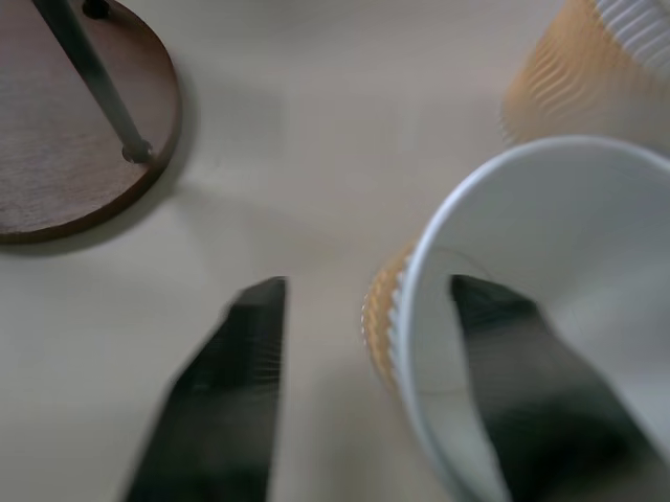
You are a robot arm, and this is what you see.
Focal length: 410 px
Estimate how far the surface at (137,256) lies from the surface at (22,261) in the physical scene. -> 3.9 centimeters
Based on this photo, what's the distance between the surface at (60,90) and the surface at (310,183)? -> I get 10.4 centimeters.
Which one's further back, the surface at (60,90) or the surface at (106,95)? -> My answer is the surface at (60,90).
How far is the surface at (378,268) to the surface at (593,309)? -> Roughly 7.5 centimeters in a straight line.
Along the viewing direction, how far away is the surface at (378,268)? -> It's 16.8 centimeters away.
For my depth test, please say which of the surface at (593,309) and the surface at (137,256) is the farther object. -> The surface at (137,256) is farther.
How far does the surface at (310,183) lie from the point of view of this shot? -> It's 17.6 centimeters away.
